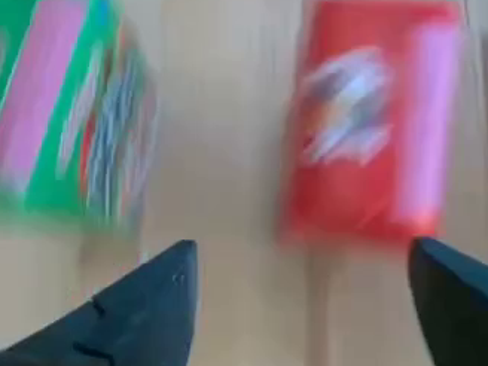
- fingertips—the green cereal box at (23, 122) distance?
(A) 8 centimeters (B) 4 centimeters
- (A)
